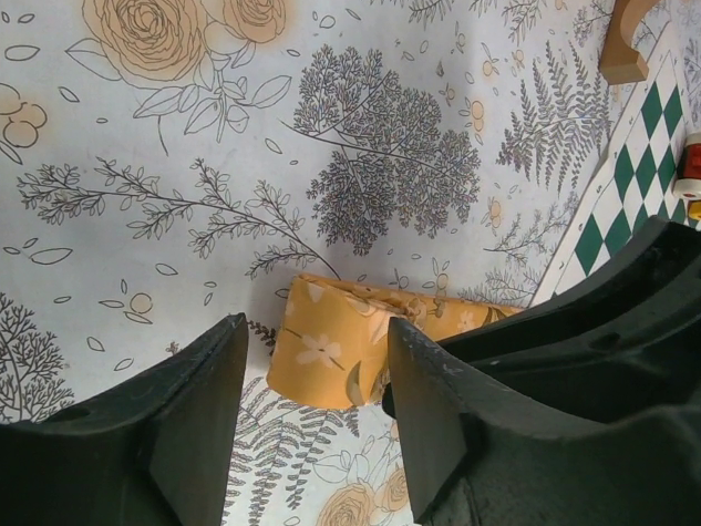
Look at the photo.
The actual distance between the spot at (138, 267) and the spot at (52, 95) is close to 2.3 in.
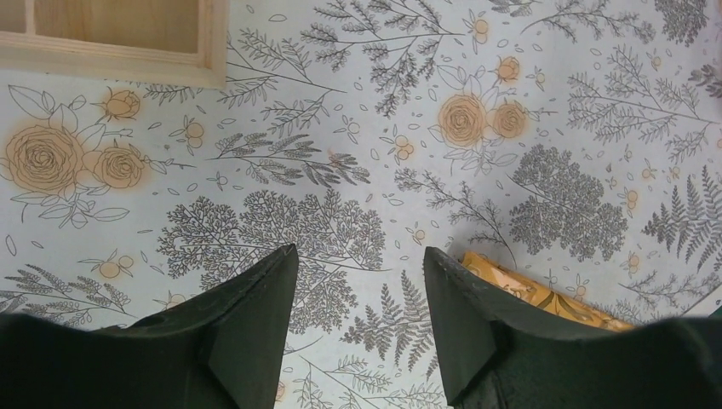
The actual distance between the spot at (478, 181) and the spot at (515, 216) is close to 1.7 in.
